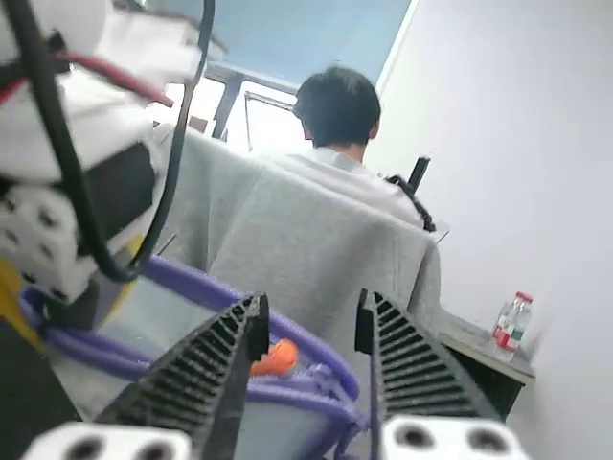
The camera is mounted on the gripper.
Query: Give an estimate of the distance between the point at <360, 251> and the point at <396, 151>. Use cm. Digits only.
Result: 145.8
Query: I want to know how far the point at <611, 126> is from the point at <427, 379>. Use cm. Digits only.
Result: 177.6
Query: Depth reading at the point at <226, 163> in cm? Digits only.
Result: 57.2
